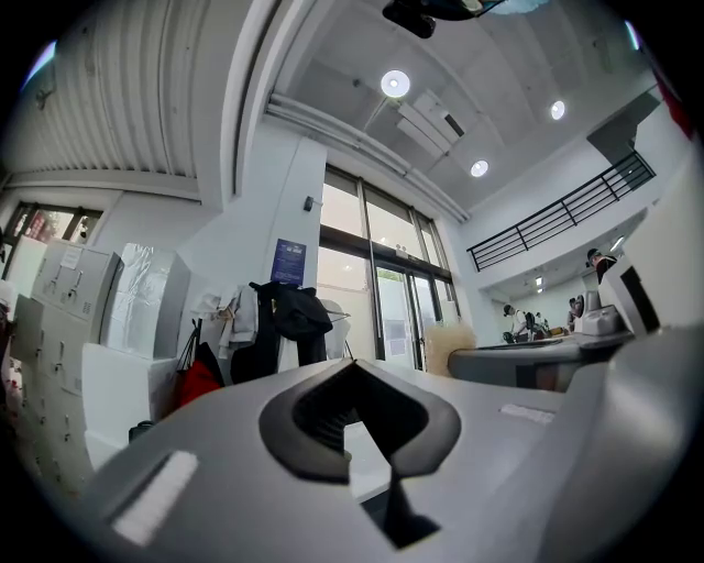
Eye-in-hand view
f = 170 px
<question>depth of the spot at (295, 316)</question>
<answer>0.94 m.</answer>
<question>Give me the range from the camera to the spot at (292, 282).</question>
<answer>1.50 m.</answer>
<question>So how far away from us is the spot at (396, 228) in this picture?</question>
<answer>3.61 m.</answer>
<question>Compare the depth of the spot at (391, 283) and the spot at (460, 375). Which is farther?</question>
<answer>The spot at (391, 283).</answer>
